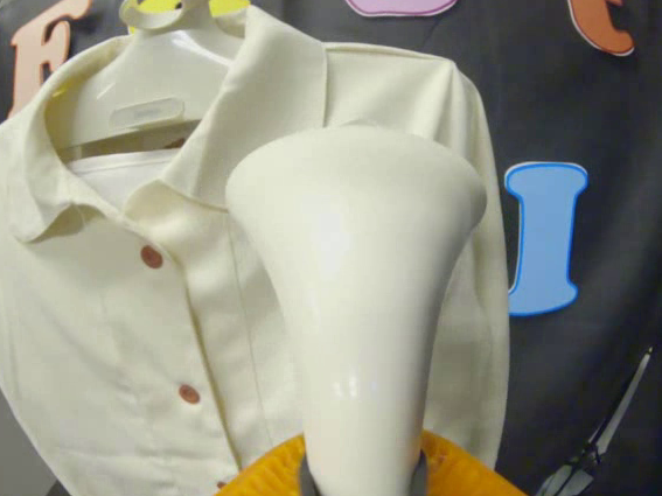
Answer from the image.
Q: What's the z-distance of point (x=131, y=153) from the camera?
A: ~19.8 cm
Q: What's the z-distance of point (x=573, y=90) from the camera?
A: ~53.4 cm
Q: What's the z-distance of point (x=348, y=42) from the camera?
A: ~53.0 cm
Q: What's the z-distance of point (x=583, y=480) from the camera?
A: ~82.4 cm
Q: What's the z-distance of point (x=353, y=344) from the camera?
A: ~10.0 cm
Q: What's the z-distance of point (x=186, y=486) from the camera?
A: ~23.0 cm
